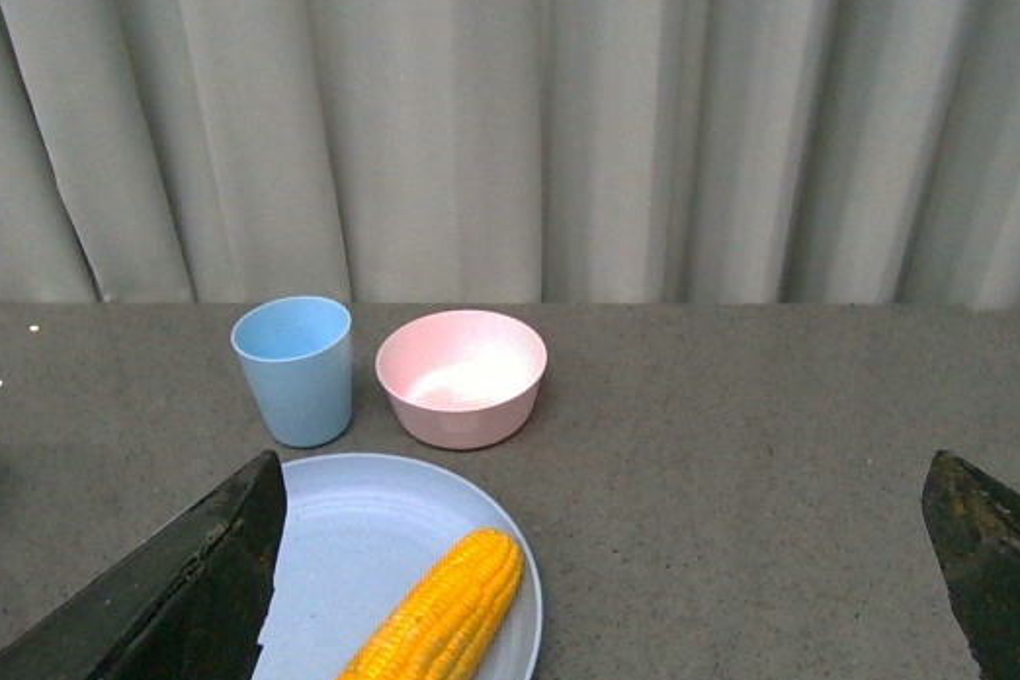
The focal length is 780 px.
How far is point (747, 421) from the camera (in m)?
0.560
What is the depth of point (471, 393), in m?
0.589
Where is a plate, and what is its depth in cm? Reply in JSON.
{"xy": [372, 516], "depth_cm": 47.4}
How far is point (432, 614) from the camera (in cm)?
36.3
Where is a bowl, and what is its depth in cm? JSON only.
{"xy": [458, 370], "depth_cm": 60.9}
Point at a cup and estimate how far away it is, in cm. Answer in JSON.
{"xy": [294, 340], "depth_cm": 56.0}
